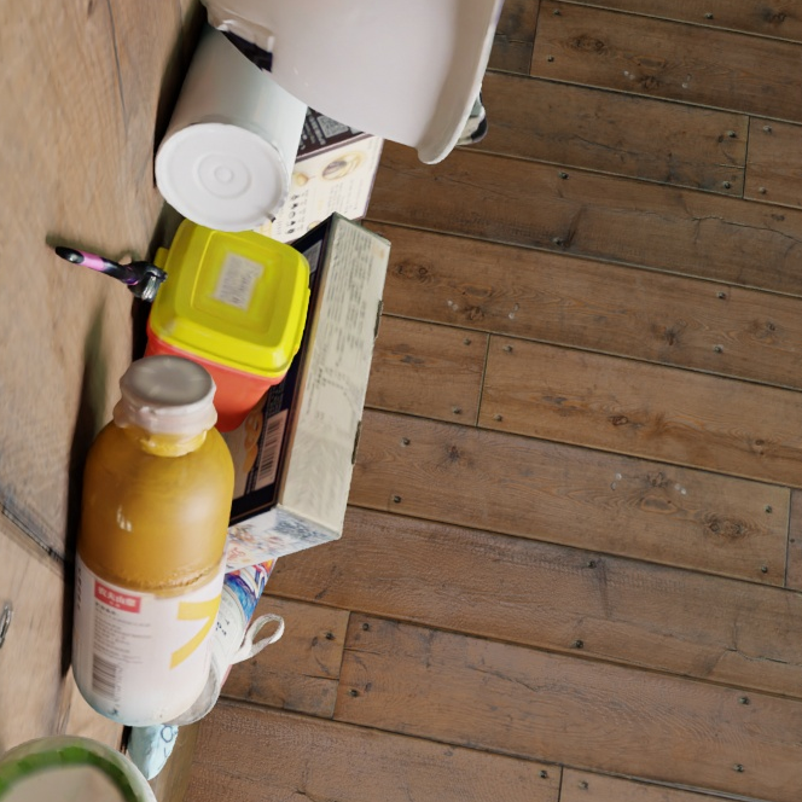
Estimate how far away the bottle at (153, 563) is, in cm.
49.5
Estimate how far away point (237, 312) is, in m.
0.534
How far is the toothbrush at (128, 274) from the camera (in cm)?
43.7
